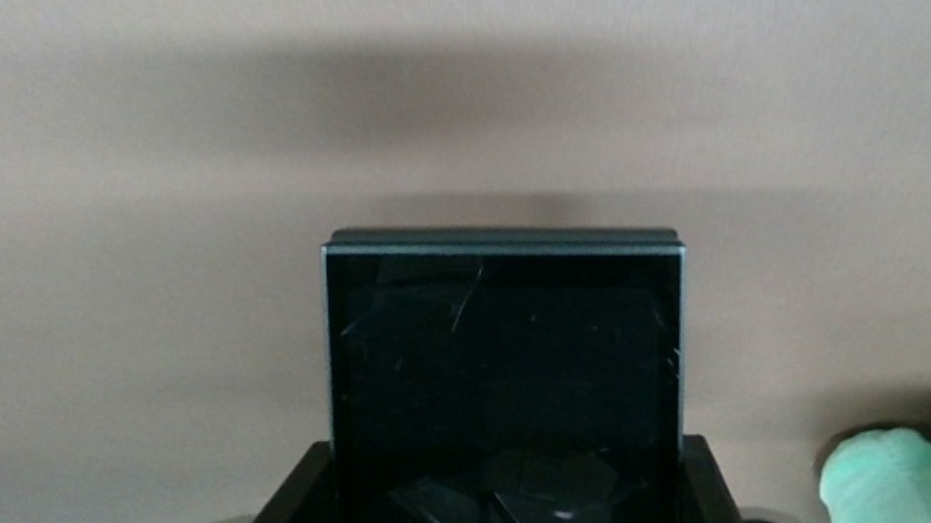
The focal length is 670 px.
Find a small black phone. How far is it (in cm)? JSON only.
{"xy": [504, 362], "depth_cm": 13.2}
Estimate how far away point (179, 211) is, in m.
0.197
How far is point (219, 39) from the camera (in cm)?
18.2
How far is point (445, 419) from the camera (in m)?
0.133
